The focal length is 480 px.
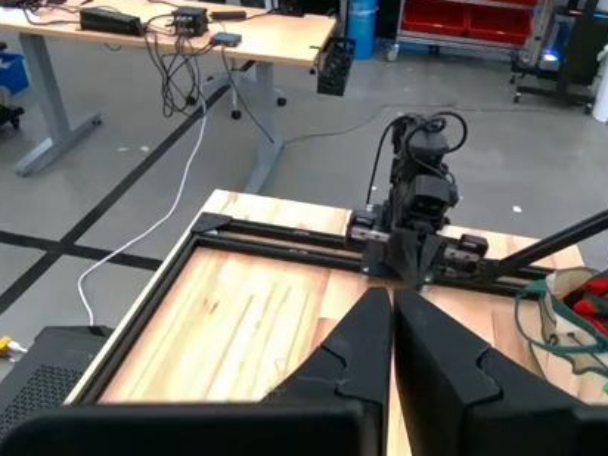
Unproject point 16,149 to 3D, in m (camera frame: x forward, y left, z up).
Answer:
(2.887, 1.635, 0.448)

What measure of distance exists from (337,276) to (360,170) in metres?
2.048

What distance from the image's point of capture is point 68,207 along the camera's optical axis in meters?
2.465

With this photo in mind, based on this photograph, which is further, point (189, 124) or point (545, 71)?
point (545, 71)

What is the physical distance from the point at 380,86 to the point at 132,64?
2.015 meters

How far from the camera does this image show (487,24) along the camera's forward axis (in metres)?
4.169

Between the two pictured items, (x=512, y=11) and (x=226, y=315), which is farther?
(x=512, y=11)

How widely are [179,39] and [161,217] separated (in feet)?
2.761

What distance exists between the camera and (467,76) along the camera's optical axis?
13.820 feet

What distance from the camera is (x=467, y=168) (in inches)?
113.67

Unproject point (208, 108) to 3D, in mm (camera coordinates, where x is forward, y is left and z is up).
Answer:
(3433, 658, 839)

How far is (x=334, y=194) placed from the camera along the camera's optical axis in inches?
102.61

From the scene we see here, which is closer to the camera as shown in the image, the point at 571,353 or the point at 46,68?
the point at 571,353

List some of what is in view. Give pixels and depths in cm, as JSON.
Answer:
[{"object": "gardening bag", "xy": [602, 341], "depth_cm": 54.8}, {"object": "red-and-black glove", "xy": [596, 303], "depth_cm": 57.3}]

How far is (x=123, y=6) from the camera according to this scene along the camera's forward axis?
2.321 metres

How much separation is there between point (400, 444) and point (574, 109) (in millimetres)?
3941

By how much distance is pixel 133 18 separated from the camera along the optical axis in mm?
2083

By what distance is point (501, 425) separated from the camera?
46mm
